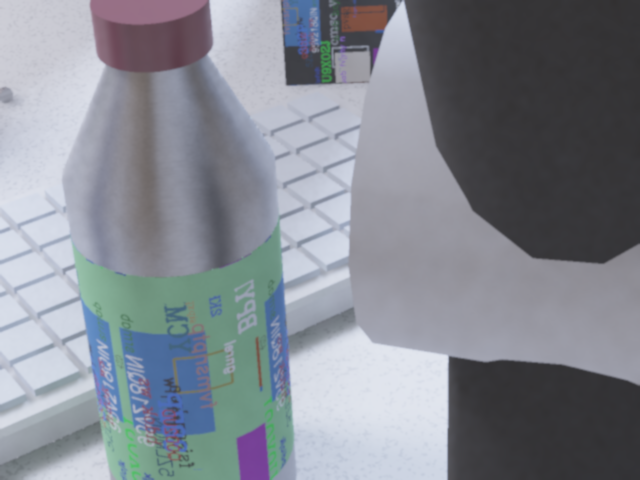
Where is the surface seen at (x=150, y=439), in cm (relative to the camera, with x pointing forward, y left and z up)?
(40.8, 4.8, -5.6)

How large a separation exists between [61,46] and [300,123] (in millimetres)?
167

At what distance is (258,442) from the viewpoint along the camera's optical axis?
1.368 feet

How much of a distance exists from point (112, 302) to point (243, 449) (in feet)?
0.20

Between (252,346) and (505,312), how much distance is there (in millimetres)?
143

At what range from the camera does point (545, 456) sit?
29.2cm

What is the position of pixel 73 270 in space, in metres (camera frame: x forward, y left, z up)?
(0.521, 0.088, -0.011)

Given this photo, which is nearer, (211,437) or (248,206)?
(248,206)

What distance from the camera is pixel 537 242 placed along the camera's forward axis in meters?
0.25

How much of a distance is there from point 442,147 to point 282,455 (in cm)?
19.5

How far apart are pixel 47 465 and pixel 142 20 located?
0.17 m

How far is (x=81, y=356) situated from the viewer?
18.85 inches

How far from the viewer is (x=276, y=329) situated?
0.41 m

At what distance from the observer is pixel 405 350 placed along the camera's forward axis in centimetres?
50.2

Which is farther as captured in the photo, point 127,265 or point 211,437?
point 211,437

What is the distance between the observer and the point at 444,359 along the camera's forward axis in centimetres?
49.7

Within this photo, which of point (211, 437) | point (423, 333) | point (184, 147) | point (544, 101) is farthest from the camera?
point (211, 437)

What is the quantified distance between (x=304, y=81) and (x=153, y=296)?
0.997ft

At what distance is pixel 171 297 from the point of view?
0.38 meters

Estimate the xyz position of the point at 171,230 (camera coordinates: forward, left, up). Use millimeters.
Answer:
(368, 38, 2)

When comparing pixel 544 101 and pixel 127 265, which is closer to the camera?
pixel 544 101

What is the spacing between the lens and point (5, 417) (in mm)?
459

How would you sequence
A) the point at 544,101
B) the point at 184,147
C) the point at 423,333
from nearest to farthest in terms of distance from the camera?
the point at 544,101 < the point at 423,333 < the point at 184,147
